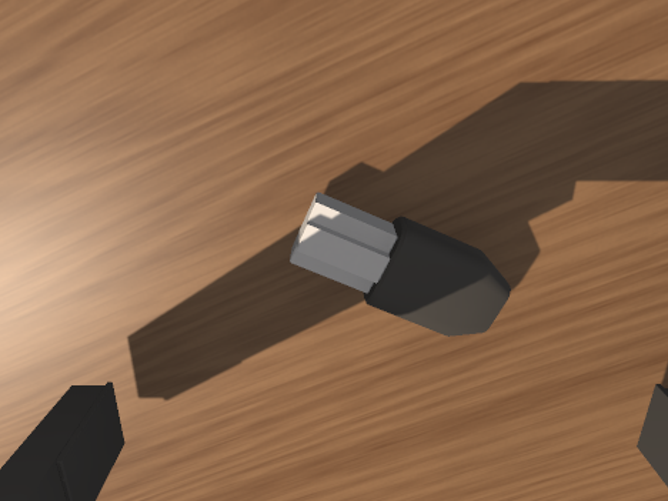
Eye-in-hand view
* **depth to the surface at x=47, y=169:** 3.5 inches.
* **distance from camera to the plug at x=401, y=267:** 3.3 inches.
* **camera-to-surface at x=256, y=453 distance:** 4.5 inches.
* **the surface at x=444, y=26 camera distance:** 3.2 inches.
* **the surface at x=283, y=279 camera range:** 3.9 inches.
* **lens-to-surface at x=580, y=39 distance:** 3.2 inches.
